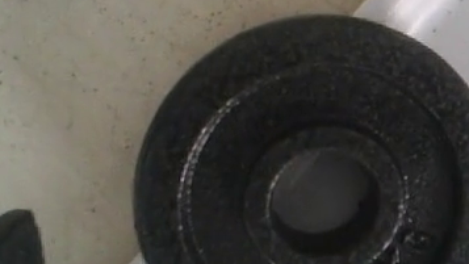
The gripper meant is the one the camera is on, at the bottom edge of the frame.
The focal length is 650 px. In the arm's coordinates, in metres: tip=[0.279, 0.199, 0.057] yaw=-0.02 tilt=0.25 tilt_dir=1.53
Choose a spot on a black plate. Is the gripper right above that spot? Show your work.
Black plate: pixel (317, 192)
Going straight down, the gripper lands at: (314, 183)
Error right in the picture ~ 0.000 m
Error up in the picture ~ -0.003 m
Picture right, in the arm's axes = (cos(yaw), sin(yaw)) = (cos(-0.02), sin(-0.02)) = (1.000, -0.020)
Picture up, in the arm's axes = (-sin(yaw), cos(yaw)) = (0.020, 1.000)
Move = error right * picture right + error up * picture up = 0.000 * (1.000, -0.020) + (-0.003) * (0.020, 1.000) = (0.000, -0.003) m
Goal = tip + move = (0.279, 0.199) + (0.000, -0.003) = (0.279, 0.196) m
Distance to move = sqrt(0.000**2 + (-0.003)**2) = 0.003 m
Lined up (within 0.02 m)? 0.003 < 0.02, so yes
